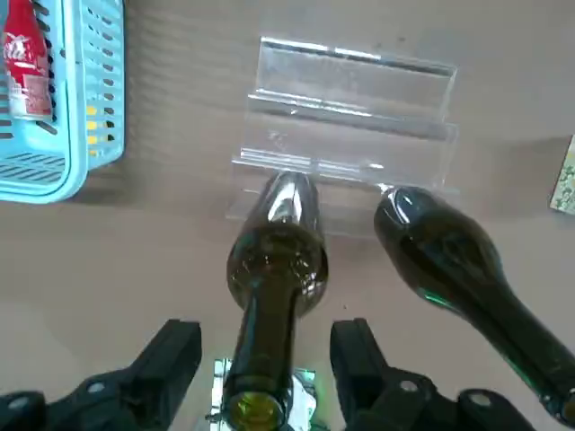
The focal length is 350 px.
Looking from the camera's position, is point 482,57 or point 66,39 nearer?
point 66,39

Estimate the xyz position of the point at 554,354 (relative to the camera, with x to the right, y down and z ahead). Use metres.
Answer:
(0.136, 0.070, 0.178)

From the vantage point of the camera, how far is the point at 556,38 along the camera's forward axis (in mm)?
508

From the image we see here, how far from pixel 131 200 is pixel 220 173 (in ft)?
0.54

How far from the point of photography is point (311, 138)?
0.56 metres

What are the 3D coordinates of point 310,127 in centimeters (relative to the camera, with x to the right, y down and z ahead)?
(3.2, -14.7, 55.3)

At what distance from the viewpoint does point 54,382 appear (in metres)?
0.71

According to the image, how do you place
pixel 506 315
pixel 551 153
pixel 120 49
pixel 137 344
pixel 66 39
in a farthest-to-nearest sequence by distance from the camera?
pixel 137 344 > pixel 551 153 > pixel 120 49 > pixel 66 39 > pixel 506 315

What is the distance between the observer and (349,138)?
1.825ft

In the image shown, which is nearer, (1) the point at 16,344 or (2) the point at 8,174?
(2) the point at 8,174

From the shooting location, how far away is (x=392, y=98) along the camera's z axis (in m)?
0.54

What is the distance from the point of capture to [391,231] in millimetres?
360

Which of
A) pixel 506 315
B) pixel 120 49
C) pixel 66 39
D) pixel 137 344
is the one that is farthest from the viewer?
pixel 137 344

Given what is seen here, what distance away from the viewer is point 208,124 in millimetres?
556

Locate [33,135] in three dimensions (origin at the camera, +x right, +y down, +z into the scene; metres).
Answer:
(-0.422, -0.138, 0.566)

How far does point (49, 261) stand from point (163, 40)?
1.452 ft

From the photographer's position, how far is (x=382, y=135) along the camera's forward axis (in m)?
0.55

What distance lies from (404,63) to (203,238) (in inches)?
17.02

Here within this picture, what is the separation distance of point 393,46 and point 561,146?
317 mm

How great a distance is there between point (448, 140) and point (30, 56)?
0.64 m

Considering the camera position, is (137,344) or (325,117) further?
(137,344)

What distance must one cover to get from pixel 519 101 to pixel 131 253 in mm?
692

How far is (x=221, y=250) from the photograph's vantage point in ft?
2.02
